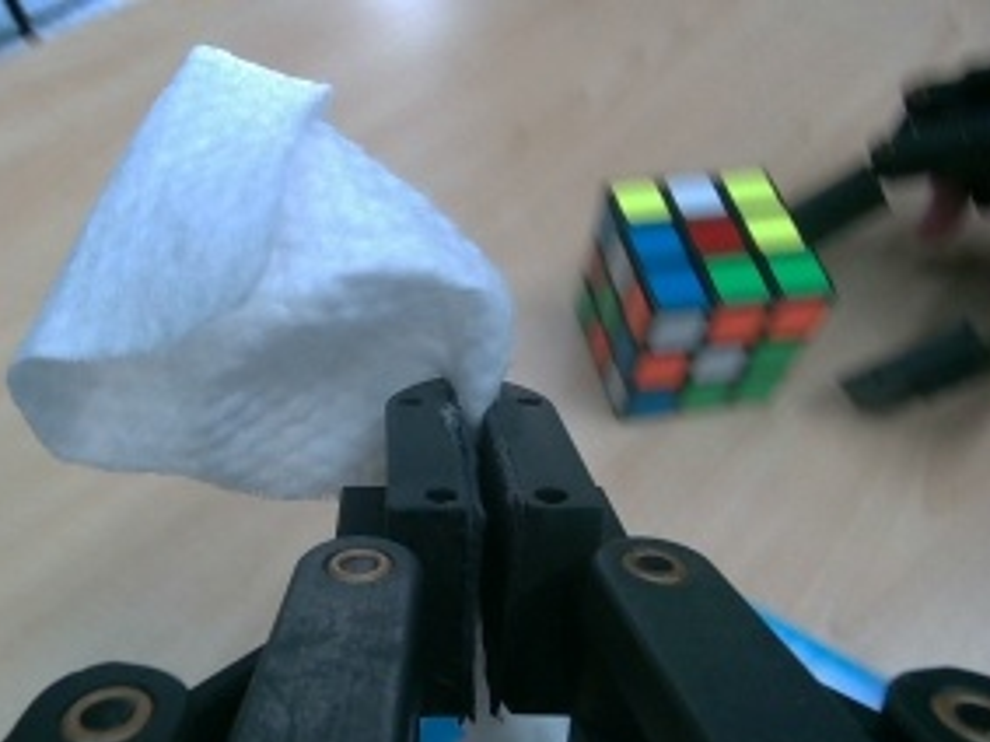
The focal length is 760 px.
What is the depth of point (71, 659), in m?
0.226
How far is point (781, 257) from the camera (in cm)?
22.6
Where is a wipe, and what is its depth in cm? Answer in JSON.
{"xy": [274, 288], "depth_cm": 9.8}
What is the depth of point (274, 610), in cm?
23.1
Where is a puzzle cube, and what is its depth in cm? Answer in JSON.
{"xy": [708, 288], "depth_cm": 22.1}
